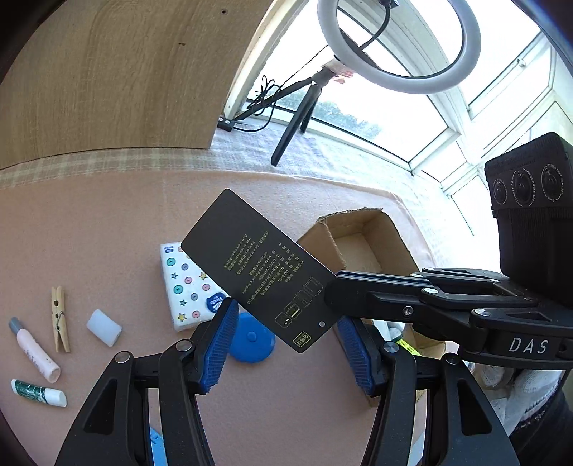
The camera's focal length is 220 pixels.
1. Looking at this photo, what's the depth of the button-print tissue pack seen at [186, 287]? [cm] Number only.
16.7
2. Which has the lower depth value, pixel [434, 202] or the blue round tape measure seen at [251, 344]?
blue round tape measure seen at [251, 344]
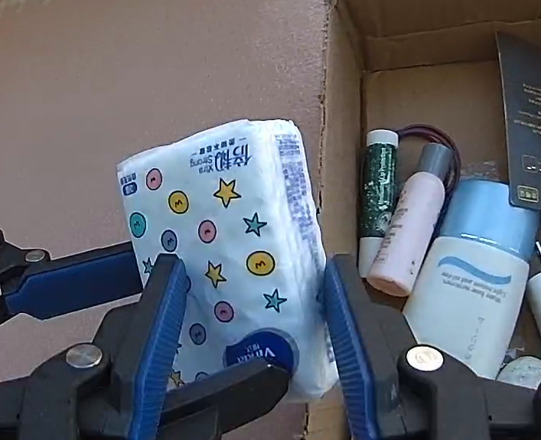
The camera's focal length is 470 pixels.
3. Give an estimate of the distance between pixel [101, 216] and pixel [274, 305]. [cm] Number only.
21.6
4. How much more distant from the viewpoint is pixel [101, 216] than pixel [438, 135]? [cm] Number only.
7.5
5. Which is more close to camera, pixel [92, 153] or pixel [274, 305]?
pixel [274, 305]
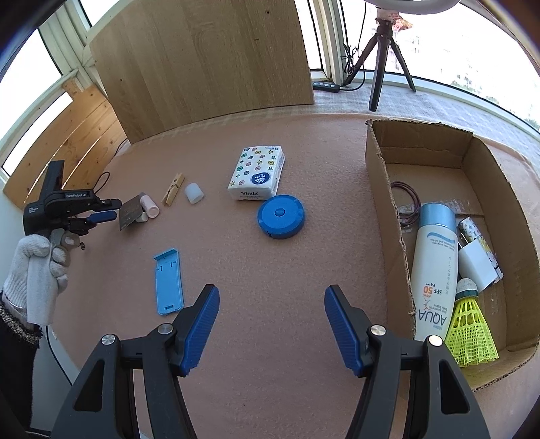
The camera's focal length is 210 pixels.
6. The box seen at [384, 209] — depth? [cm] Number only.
16.0
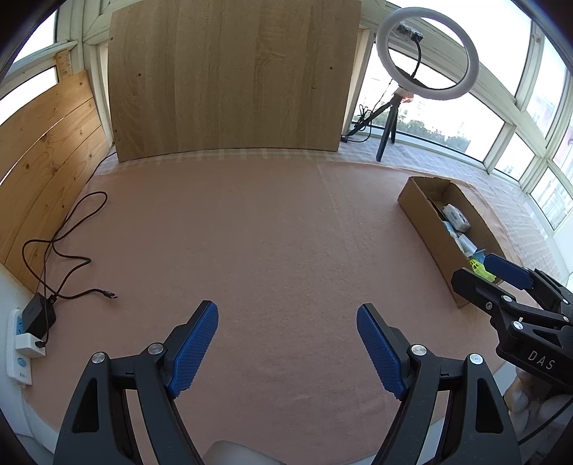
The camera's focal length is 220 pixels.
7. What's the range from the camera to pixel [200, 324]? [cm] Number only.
9.4
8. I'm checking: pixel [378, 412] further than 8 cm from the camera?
Yes
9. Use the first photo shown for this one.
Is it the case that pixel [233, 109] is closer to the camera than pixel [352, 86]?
Yes
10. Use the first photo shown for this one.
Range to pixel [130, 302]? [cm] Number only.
15.7
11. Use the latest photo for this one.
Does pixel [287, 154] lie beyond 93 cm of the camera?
No
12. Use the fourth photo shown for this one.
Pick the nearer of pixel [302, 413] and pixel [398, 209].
pixel [302, 413]
